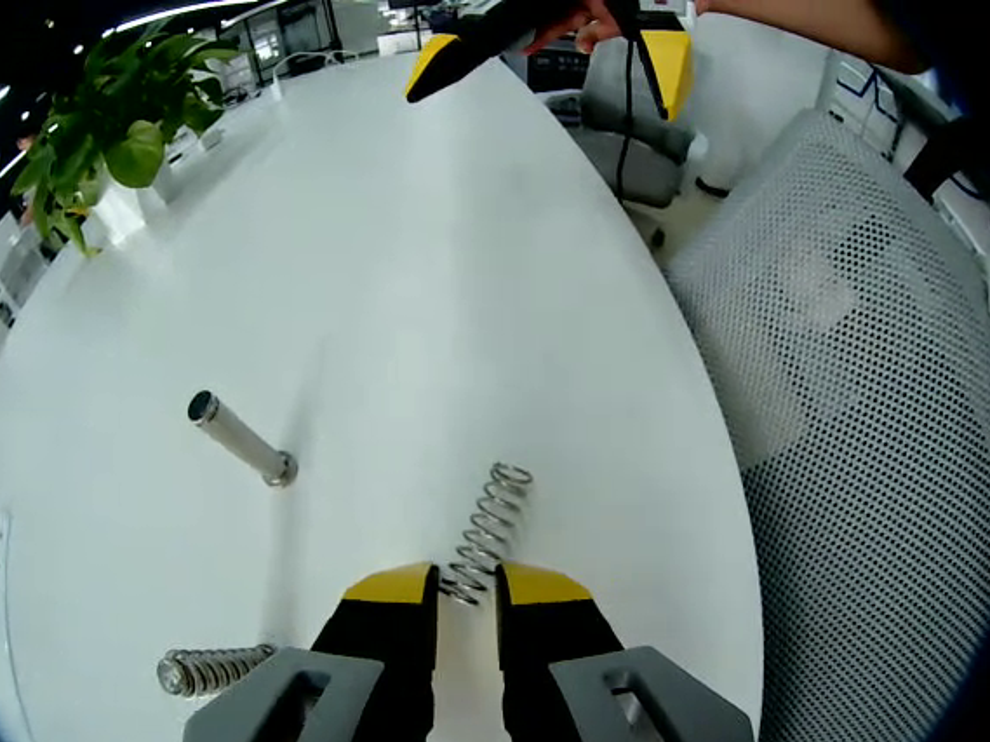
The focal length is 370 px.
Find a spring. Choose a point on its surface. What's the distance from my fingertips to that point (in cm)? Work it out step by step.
Where the fingertips would meet: pixel (470, 584), depth ~ 11.6 cm
Spring: pixel (488, 539), depth ~ 12.7 cm
Ahead = object depth - fingertip depth = 12.7 - 11.6 = 1.1 cm
Right of the fingertips ~ 0.7 cm
Down from the fingertips ~ -1.2 cm
Distance = sqrt(ahead**2 + right**2 + down**2) = sqrt(1.1**2 + 0.7**2 + (-1.2)**2) = 1.8 cm
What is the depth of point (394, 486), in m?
0.139
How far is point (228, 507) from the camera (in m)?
0.136
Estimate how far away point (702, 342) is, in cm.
18.0
